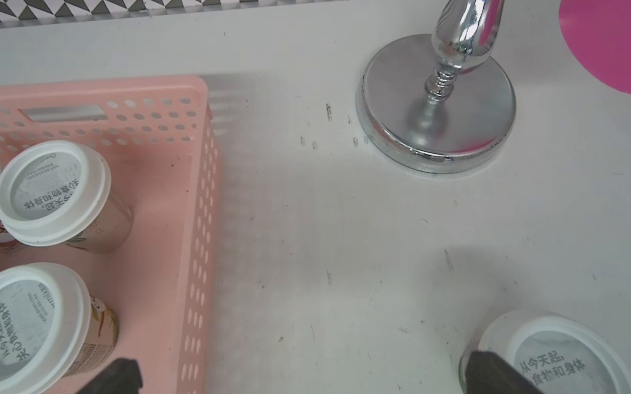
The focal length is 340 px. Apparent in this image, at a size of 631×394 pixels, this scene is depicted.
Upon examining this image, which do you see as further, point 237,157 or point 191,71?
point 191,71

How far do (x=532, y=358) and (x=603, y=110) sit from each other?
11.28 inches

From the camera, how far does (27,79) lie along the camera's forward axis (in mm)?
340

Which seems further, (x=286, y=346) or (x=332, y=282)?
(x=332, y=282)

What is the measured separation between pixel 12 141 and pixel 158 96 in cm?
14.9

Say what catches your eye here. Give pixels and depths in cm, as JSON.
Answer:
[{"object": "chrome stand", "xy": [463, 15], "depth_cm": 26.1}, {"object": "sixth cup", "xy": [573, 381], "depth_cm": 20.0}]

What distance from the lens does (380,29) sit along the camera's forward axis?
0.403 m

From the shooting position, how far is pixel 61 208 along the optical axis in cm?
20.5

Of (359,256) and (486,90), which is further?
(486,90)

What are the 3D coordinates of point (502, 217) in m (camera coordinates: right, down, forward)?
(0.160, 0.015, 0.313)

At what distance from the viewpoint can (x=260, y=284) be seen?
27.4 cm

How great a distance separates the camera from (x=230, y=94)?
1.152 ft

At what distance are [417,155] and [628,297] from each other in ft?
0.613

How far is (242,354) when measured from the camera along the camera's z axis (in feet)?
0.829

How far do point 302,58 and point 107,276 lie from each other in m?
0.286

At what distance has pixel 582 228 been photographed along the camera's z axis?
0.313 m

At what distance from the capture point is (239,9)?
41.3 centimetres

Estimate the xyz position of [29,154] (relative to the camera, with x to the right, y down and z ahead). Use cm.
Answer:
(-20.6, -2.8, 22.0)
